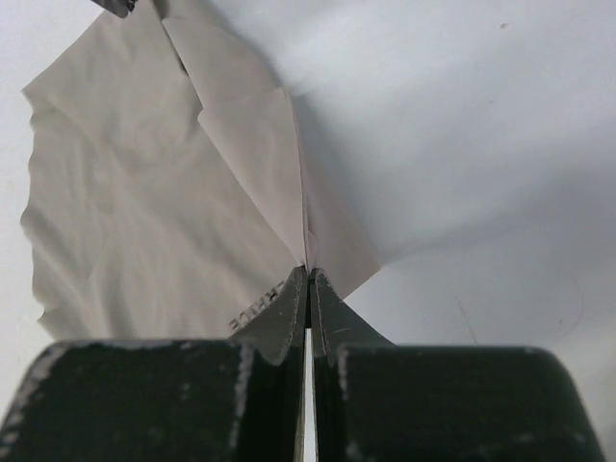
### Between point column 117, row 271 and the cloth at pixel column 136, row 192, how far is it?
Approx. 54 mm.

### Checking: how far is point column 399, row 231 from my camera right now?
Approx. 200 mm.

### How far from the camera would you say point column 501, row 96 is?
Approx. 184 mm.

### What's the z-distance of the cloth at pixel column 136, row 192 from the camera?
Approx. 237 mm.

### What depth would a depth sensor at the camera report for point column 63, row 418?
Approx. 31 mm.

